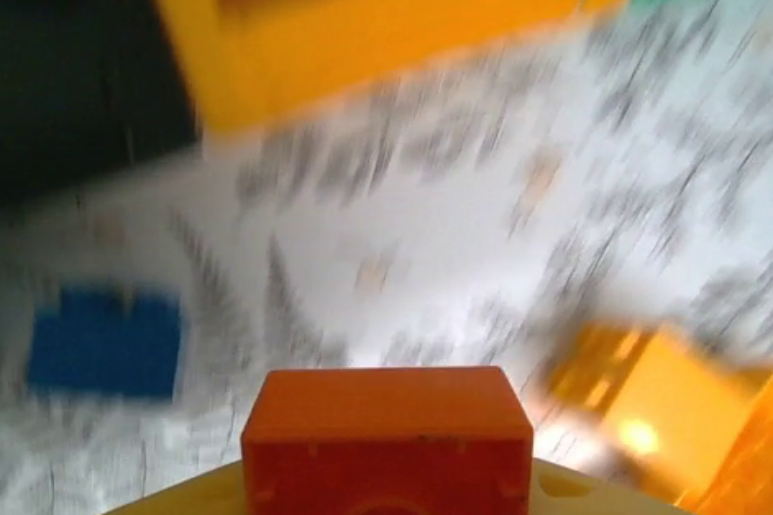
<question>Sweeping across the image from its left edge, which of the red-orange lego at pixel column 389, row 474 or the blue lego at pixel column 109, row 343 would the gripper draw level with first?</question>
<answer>the blue lego</answer>
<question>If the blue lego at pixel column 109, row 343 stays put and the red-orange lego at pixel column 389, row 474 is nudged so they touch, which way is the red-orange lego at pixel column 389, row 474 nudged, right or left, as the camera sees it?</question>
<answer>left</answer>
